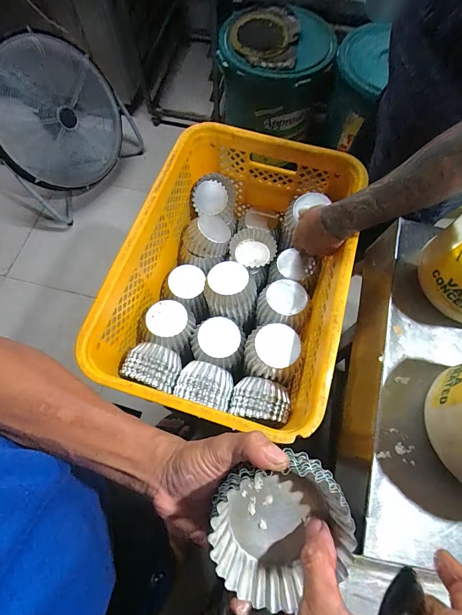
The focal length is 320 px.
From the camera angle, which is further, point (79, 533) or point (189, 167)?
point (189, 167)

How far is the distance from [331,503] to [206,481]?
96 millimetres

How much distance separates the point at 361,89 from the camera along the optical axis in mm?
1381

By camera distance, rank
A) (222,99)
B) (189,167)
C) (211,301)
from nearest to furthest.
(211,301), (189,167), (222,99)

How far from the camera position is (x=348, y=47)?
4.410ft

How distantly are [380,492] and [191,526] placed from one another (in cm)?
25.5

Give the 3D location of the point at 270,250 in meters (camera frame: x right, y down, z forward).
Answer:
(0.090, -0.130, 0.720)

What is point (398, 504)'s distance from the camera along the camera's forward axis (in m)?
0.384

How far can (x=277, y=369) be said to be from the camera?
1.691 feet

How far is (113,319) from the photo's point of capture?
50.7 cm

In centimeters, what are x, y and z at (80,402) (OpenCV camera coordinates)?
(-13.7, 8.6, 28.7)

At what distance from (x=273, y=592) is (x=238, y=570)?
0.030m

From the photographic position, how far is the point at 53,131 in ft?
4.499

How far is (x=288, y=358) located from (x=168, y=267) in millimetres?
318

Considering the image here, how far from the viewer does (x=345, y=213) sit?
471mm

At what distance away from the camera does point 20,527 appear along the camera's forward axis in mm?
229

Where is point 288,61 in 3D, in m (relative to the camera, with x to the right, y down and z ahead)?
(0.233, -1.003, 1.290)

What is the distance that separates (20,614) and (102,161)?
162.8cm

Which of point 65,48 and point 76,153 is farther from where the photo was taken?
point 76,153

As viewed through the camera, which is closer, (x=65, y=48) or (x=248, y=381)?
(x=248, y=381)

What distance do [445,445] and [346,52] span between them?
5.307ft

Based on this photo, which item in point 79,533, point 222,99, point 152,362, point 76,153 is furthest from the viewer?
point 222,99

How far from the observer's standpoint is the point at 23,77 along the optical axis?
1.259 meters
